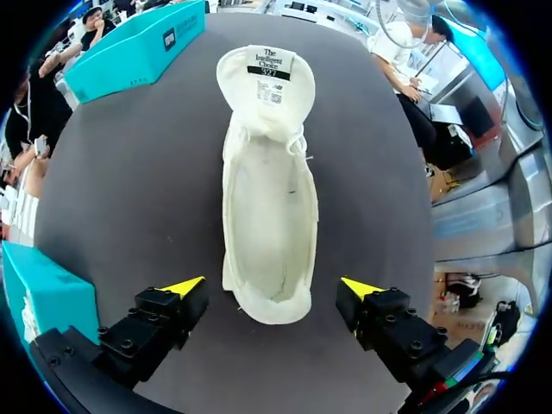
1. Say the depth of pixel 210,201. A rough figure will do.
Around 229 millimeters.
2. the depth at pixel 152,323? A rough figure will do.
Around 50 millimeters.
3. Camera-to-pixel 310,153 range? A rough figure will do.
Around 270 millimeters.
4. Is the distance from the camera to pixel 354,88 smaller than the distance from the camera to pixel 331,217?
No.
